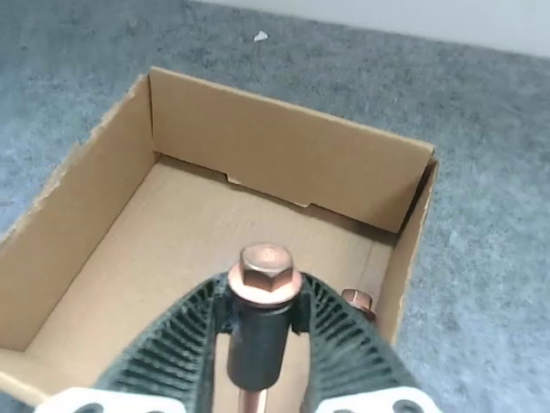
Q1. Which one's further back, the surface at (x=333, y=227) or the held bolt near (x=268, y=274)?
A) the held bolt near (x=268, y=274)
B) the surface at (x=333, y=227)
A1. B

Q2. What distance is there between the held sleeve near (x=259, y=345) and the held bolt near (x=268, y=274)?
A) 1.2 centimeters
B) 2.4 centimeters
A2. B

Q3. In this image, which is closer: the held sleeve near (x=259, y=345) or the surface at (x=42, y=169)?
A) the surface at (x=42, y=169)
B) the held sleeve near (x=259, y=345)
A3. B

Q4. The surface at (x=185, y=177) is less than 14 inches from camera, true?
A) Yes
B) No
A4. A

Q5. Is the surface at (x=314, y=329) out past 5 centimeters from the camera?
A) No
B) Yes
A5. B

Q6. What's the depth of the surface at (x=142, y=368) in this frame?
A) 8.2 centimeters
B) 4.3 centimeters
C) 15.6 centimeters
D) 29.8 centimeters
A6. A

